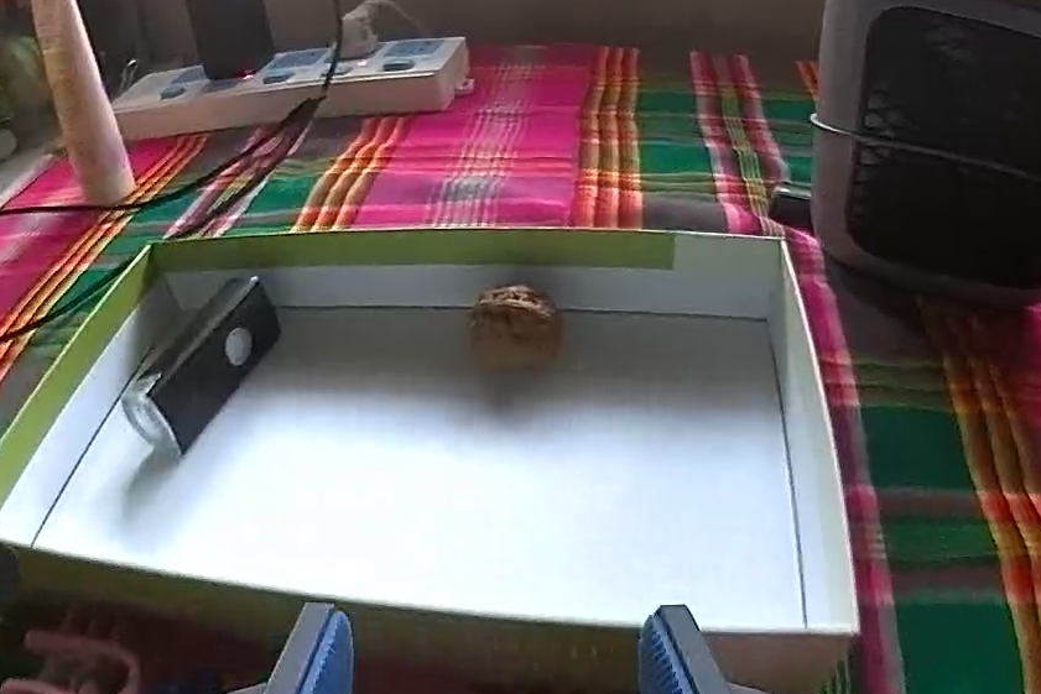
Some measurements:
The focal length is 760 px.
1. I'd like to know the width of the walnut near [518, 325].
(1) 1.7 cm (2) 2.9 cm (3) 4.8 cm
2
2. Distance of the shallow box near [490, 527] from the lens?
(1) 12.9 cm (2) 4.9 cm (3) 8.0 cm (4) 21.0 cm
4
